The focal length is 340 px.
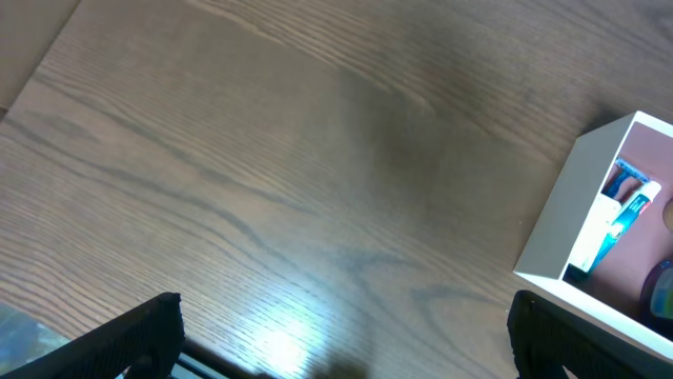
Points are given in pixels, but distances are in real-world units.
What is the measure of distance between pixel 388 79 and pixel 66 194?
43.7 centimetres

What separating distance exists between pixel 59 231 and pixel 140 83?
0.213 m

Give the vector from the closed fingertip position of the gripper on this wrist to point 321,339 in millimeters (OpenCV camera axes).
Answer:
(-20, 141, 302)

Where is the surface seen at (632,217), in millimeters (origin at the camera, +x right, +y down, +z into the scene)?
(333, 31, 383)

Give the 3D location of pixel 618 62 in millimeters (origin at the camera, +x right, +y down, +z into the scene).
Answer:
(362, -164, 437)

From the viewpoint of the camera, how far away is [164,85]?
44.9cm

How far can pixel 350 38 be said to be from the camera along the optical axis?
452 millimetres

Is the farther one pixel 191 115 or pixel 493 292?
pixel 191 115

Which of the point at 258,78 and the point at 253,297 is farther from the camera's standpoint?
the point at 258,78

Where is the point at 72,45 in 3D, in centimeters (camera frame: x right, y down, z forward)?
(-36.5, -19.7, 46.2)

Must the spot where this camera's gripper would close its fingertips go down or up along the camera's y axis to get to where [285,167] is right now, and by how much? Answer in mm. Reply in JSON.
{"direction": "up", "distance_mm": 61}

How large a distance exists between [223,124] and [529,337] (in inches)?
16.68

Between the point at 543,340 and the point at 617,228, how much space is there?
40.9cm

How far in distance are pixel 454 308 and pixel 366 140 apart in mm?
227

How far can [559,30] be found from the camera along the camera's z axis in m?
0.446

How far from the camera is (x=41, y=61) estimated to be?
1.507 feet

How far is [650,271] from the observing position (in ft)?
1.295

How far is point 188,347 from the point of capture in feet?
1.311

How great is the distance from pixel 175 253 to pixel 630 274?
0.542 metres

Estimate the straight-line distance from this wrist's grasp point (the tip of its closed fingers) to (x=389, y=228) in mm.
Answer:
324

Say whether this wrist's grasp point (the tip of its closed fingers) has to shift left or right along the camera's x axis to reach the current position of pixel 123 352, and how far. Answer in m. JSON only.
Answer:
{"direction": "left", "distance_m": 0.047}

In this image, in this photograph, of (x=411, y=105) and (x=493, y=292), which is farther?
(x=411, y=105)

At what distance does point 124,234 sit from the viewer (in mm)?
421

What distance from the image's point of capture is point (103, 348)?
69 mm

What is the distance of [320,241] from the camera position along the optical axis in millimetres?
413
